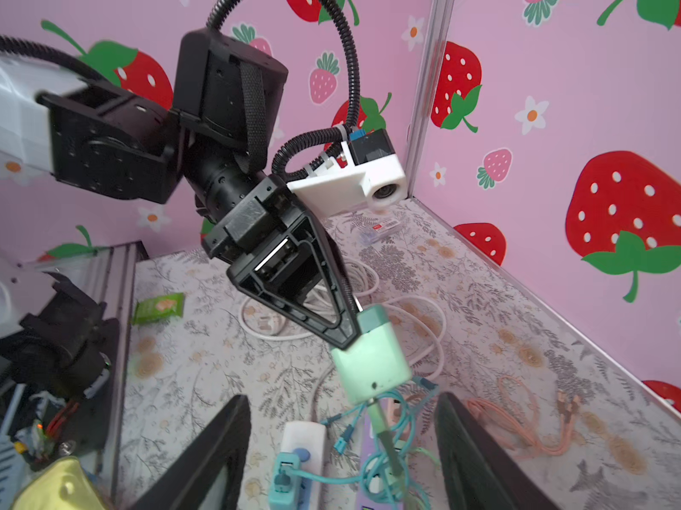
Find the depth of the surface at <542, 85>.
A: 42 inches
B: 20 inches
B
Report the point-to-point distance between the surface at <87, 310> and the surface at <652, 269>.
A: 32 inches
B: 46 inches
C: 22 inches
D: 15 inches
A
Compare the surface at <192, 338> with the surface at <457, 211>: which one is closer to the camera?
A: the surface at <192, 338>
B: the surface at <457, 211>
A
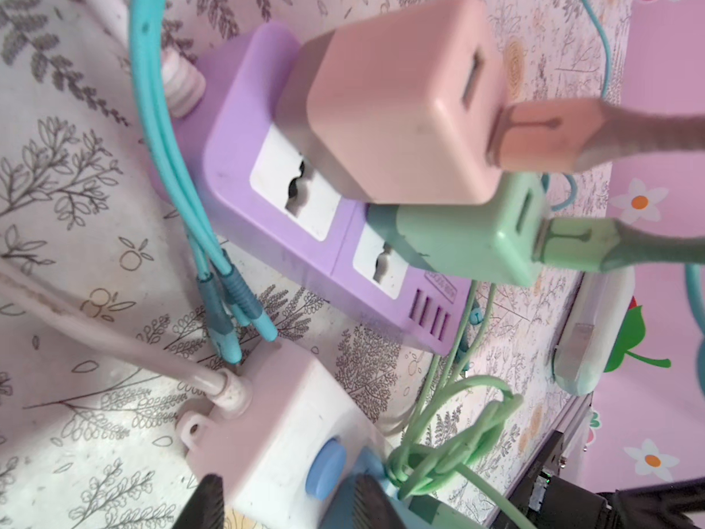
Find the depth of the surface at <141, 56>.
A: 3 inches
B: 9 inches
C: 5 inches
D: 17 inches
A
Report the point-to-point distance between the surface at <614, 347> and the surface at <307, 519>.
A: 15 inches
B: 28 inches
B
Compare the surface at <402, 296> with the surface at <84, 73>: which one is closer to the camera?
A: the surface at <84, 73>
B: the surface at <402, 296>
A
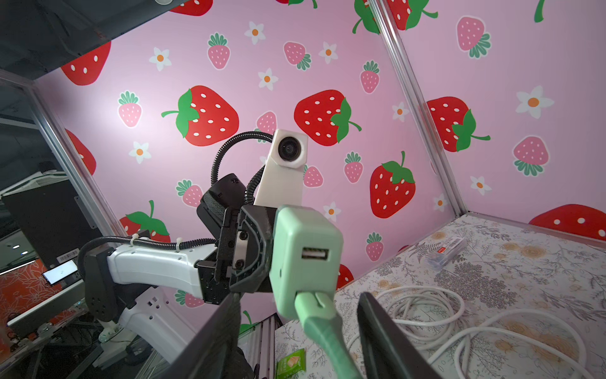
Find the depth of the surface at <268, 65>.
A: 18 inches
B: 8 inches
C: 26 inches
D: 12 inches
C
Report the point-to-point distance between the surface at <536, 179> and the surface at <396, 338>.
A: 78 inches
B: 46 inches
C: 27 inches
D: 132 inches
C
Compare the surface at <536, 179> with the surface at <389, 71>: which one is closer to the camera?
A: the surface at <389, 71>
B: the surface at <536, 179>
B
